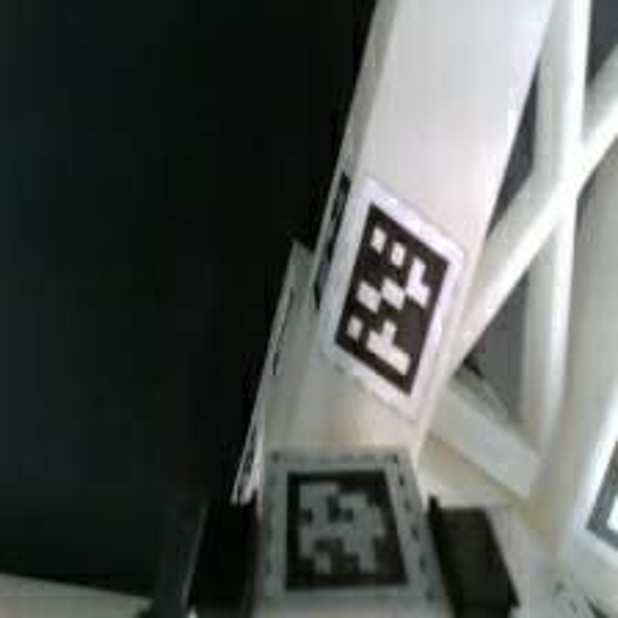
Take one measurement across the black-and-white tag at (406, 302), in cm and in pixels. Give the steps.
True size ≈ 2.5 cm
Edge pixels: (335, 282), (446, 314)
Apparent size = √((446 − 335)² + (314 − 282)²) = 116 px
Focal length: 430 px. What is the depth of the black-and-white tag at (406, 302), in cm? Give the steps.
Depth = focal length × true size / apparent size = 430 × 2.5 / 116 = 9.3 cm
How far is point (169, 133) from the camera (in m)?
0.186
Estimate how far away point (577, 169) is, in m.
0.100
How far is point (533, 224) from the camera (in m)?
0.103
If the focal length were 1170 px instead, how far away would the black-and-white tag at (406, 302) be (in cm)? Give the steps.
Depth = focal length × true size / apparent size = 1170 × 2.5 / 116 = 25.2 cm
